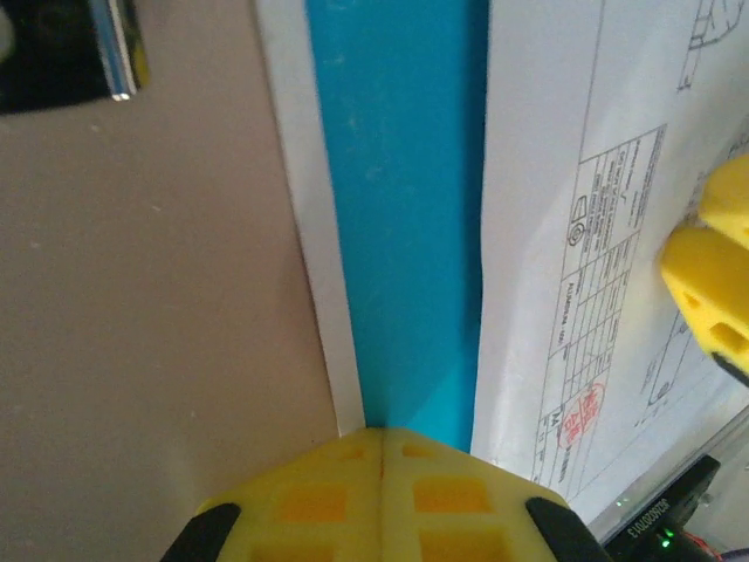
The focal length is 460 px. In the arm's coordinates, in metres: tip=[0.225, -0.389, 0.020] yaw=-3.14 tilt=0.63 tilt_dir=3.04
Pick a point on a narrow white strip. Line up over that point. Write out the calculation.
Narrow white strip: pixel (307, 234)
Spot straight below the gripper: (376, 444)
Offset right in the picture ≈ -0.011 m
Offset up in the picture ≈ 0.051 m
Picture right, in the arm's axes = (cos(yaw), sin(yaw)) = (cos(-3.14), sin(-3.14)) = (-1.000, -0.002)
Picture up, in the arm's axes = (-sin(yaw), cos(yaw)) = (0.002, -1.000)
Move = offset right × picture right + offset up × picture up = -0.011 × (-1.000, -0.002) + 0.051 × (0.002, -1.000) = (0.011, -0.051) m
Target = tip + move = (0.225, -0.389) + (0.011, -0.051) = (0.236, -0.440) m
Length of the move = √(0.011² + (-0.051)²) = 0.052 m
Lined up already (within 0.02 m)? 0.052 ≥ 0.02, so no
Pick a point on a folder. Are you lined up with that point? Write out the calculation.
Folder: pixel (404, 234)
Spot straight below the gripper: (376, 444)
Offset right in the picture ≈ 0.006 m
Offset up in the picture ≈ 0.046 m
Picture right, in the arm's axes = (cos(yaw), sin(yaw)) = (cos(-3.14), sin(-3.14)) = (-1.000, -0.002)
Picture up, in the arm's axes = (-sin(yaw), cos(yaw)) = (0.002, -1.000)
Move = offset right × picture right + offset up × picture up = 0.006 × (-1.000, -0.002) + 0.046 × (0.002, -1.000) = (-0.006, -0.046) m
Target = tip + move = (0.225, -0.389) + (-0.006, -0.046) = (0.219, -0.435) m
Length of the move = √((-0.006)² + (-0.046)²) = 0.046 m
Lined up (within 0.02 m)? 0.046 ≥ 0.02, so no
